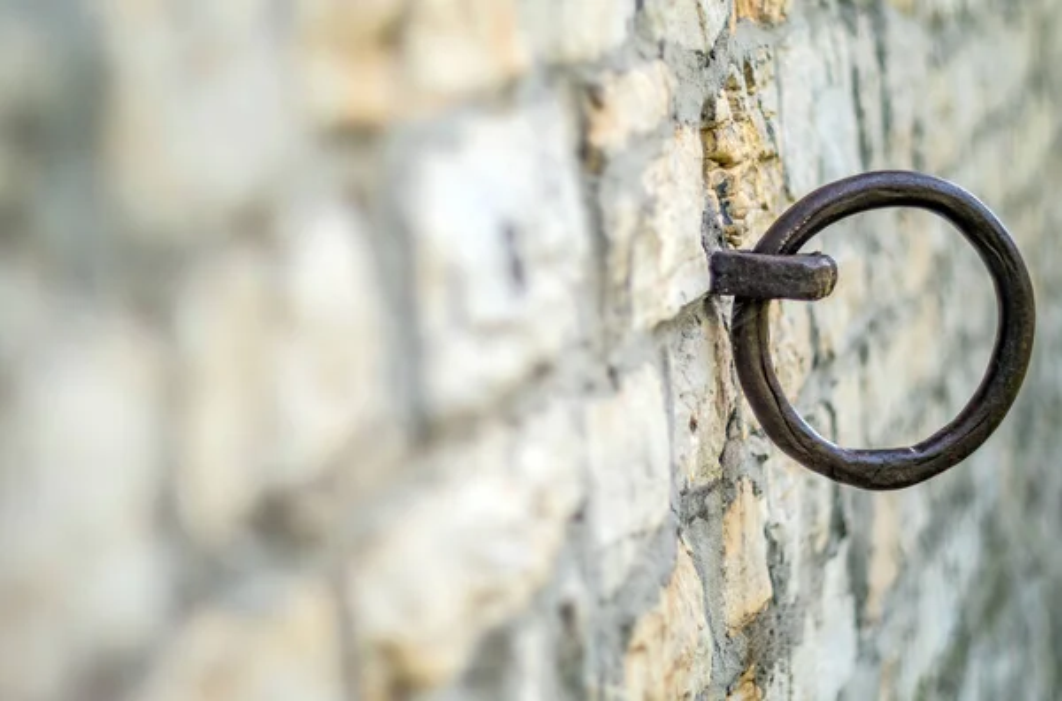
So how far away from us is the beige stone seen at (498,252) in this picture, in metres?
~0.761m
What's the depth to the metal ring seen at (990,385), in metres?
~0.988m
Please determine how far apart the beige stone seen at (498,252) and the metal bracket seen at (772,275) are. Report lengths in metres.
~0.240m
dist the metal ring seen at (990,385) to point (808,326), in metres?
~0.178m
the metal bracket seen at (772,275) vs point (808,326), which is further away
point (808,326)
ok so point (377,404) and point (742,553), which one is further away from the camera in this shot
point (742,553)
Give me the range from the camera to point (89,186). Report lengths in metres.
~0.621m
